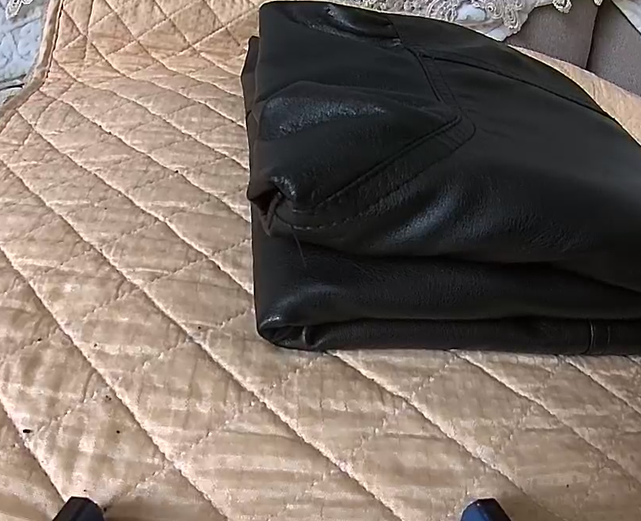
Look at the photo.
For this image, is the camera closer to the peach quilted cover @ (145, 380) or not, when compared with pixel (133, 24)? True or false?
Answer:
True.
For this image, is the camera closer to pixel (418, 145) or not, when compared with pixel (531, 71)? True or false?
Answer:
True.
For this image, is the camera closer to pixel (285, 290) or not, when compared with pixel (19, 223)? True or false?
Answer:
True.
For this image, is the camera closer to pixel (347, 16) or not, when compared with the black leather garment @ (453, 198)? True or false?
Answer:
False.
Pixel (412, 165) is how far from the camera (millimeters)? Leave out the unit.
Answer:
136
How much distance lies between pixel (133, 24) and the peach quilted cover @ (145, 380), point to point (millimeters)? Leave out the unit.
Answer:
308
